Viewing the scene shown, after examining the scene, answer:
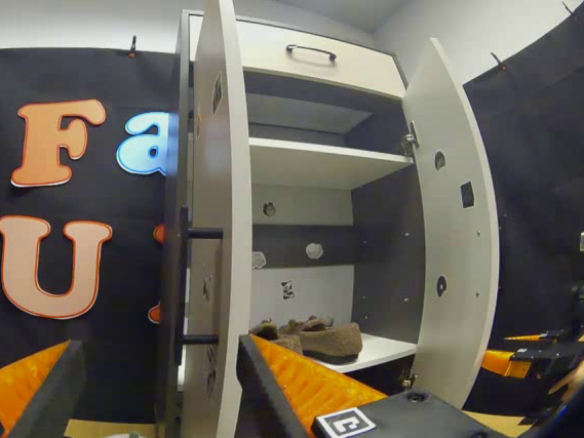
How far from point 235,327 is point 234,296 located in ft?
0.082

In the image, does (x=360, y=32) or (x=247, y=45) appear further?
(x=360, y=32)

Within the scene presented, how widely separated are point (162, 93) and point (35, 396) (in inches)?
40.67

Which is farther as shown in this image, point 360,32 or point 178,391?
point 360,32

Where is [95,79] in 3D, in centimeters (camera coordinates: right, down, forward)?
(-59.3, -51.9, 82.2)

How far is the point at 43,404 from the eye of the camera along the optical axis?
2.71 inches

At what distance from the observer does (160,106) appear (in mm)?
887

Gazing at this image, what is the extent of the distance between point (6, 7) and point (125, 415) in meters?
2.698

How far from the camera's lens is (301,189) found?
0.918 metres

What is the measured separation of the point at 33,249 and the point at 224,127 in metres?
0.714

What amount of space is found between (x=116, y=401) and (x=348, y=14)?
329.6cm

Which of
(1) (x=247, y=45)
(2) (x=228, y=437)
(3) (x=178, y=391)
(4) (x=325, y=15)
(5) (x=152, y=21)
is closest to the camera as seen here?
(2) (x=228, y=437)

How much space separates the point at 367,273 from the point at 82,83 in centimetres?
107.6

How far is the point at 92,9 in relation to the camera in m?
1.439

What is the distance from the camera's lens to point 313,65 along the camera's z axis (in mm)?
644

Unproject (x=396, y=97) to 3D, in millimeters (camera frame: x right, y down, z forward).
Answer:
(280, -310, 728)

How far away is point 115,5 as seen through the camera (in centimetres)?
152.2

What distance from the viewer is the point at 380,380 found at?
2.333ft

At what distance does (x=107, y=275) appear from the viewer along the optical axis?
716mm

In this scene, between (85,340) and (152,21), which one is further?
(152,21)

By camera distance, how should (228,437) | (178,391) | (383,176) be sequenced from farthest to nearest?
(383,176) → (178,391) → (228,437)

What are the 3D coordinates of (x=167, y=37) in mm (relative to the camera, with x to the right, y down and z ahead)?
(-682, -1315, 1677)

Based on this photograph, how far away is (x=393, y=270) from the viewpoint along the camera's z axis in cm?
78.4
